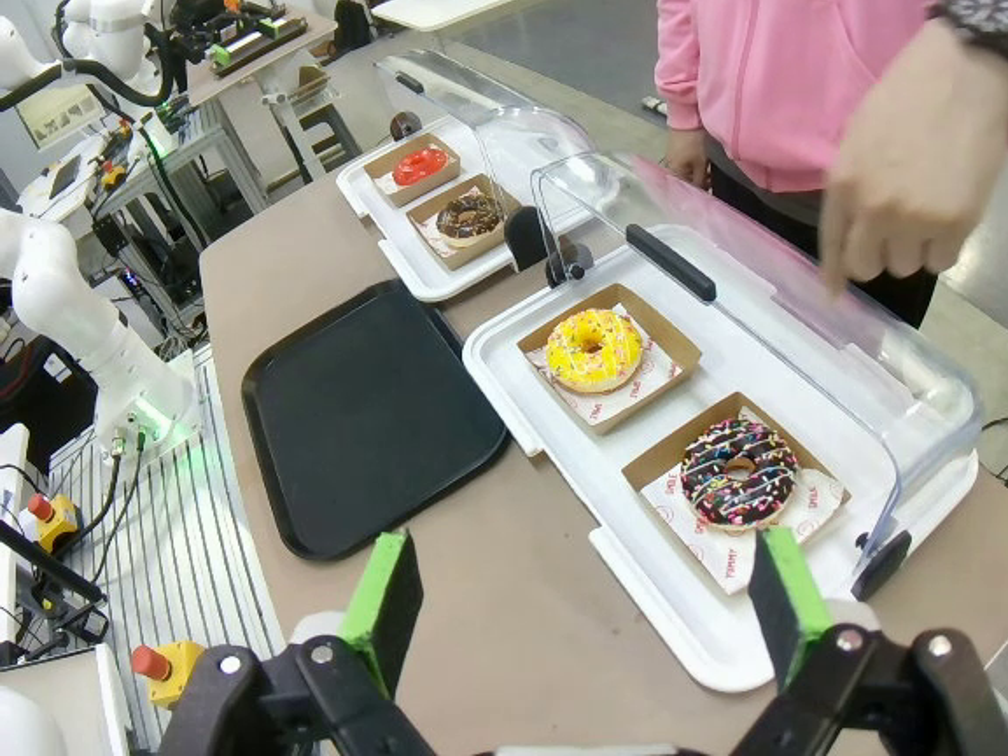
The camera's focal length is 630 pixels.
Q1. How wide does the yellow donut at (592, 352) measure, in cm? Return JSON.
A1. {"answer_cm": 9.2}

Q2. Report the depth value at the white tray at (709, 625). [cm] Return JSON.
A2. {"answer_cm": 43.2}

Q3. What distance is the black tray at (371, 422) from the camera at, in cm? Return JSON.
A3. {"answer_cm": 65.7}

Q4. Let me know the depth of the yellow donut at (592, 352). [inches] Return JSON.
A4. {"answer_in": 24.4}

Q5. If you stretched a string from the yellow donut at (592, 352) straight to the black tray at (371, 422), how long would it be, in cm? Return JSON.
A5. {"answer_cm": 24.9}

